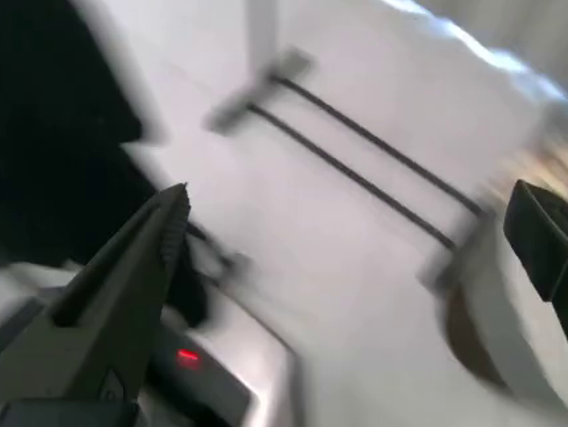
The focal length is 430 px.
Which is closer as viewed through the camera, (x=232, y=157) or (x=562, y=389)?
(x=562, y=389)

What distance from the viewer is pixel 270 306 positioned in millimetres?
1017

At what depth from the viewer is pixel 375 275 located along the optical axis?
1059 mm

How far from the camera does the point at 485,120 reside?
51.33 inches

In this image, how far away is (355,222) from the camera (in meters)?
1.123

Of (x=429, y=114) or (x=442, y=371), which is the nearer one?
(x=442, y=371)

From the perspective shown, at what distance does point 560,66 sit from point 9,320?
1542 millimetres

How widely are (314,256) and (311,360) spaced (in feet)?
0.813

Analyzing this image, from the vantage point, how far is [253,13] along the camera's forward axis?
4.836ft

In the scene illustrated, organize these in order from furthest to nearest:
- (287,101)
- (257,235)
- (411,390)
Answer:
(287,101)
(257,235)
(411,390)

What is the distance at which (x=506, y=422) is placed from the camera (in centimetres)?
90.7

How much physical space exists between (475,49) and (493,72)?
112 mm

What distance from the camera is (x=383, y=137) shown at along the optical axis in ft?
4.124

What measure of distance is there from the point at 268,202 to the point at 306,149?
0.203 m

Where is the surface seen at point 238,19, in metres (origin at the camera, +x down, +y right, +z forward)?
(-0.659, -0.151, 1.459)

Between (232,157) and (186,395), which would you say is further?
(232,157)

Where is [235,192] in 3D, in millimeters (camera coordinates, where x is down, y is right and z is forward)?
(-54, -127, 1150)

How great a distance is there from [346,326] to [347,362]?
0.080m

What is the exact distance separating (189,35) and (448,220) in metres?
0.998

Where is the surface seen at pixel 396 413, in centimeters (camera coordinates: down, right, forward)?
(43.2, 24.5, 91.7)

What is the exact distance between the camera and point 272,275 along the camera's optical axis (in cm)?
105.2

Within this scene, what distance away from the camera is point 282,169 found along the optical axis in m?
1.189

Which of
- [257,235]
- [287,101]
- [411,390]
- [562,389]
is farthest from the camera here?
[287,101]
